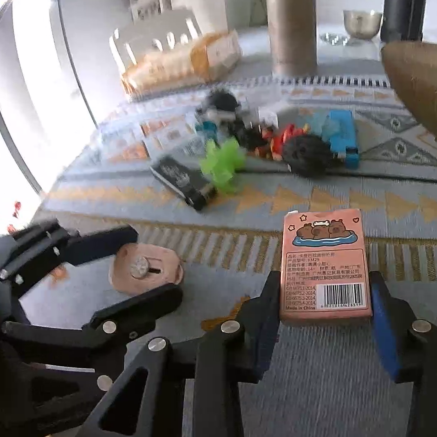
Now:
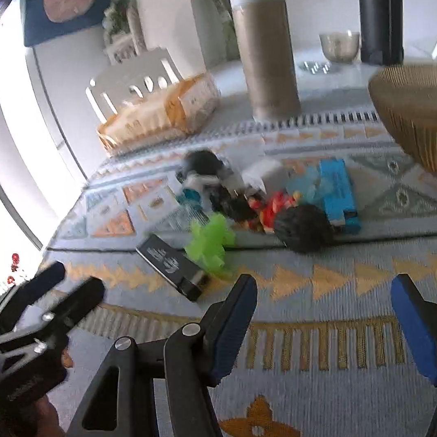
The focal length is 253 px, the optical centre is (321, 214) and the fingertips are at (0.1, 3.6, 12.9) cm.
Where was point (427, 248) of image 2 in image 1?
[418, 190]
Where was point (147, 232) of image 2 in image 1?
[161, 157]
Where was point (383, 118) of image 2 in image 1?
[392, 80]
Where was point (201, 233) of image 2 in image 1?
[214, 152]
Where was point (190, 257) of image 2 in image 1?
[201, 171]
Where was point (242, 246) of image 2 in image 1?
[250, 169]
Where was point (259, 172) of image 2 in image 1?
[274, 109]
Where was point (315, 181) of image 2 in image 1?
[323, 126]
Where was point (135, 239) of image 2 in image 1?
[149, 162]
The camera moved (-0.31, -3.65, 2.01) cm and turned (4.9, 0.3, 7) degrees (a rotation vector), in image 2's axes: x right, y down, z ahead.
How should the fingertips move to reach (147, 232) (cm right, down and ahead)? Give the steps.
Same point in image 1: (161, 157)
Lens distortion: too large to triangulate
Depth by eye ≈ 20.3 cm
Right of the camera ≈ -17.0 cm
Down from the camera ≈ 1.8 cm
From the fingertips = (right, down, depth) − fingertips = (-17.0, 1.8, 20.3) − (0.1, 3.6, 12.9) = (-17.1, -1.8, 7.4) cm
Between the fingers? no
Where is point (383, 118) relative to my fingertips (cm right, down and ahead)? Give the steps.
Same point in image 1: (392, 80)
Lens distortion: too large to triangulate
Depth by eye ≈ 19.2 cm
Right of the camera ≈ 5.0 cm
Down from the camera ≈ -7.9 cm
From the fingertips = (right, down, depth) − fingertips = (5.0, -7.9, 19.2) − (0.1, 3.6, 12.9) = (4.9, -11.5, 6.3) cm
Between the fingers? no
